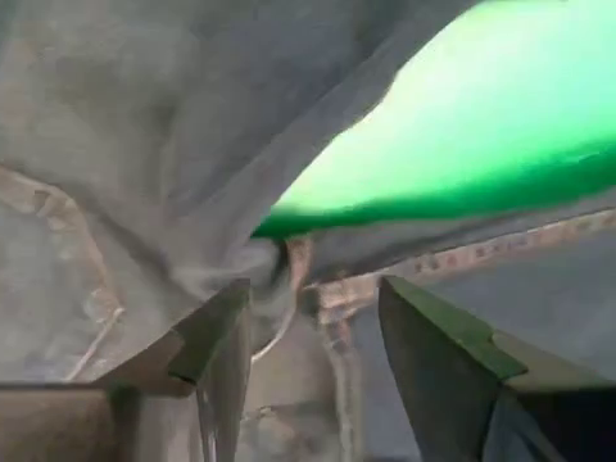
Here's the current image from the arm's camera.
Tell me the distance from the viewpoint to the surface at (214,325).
7.4 cm.
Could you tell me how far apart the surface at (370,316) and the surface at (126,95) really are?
17.4 cm.
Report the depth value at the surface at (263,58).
21.0 cm.
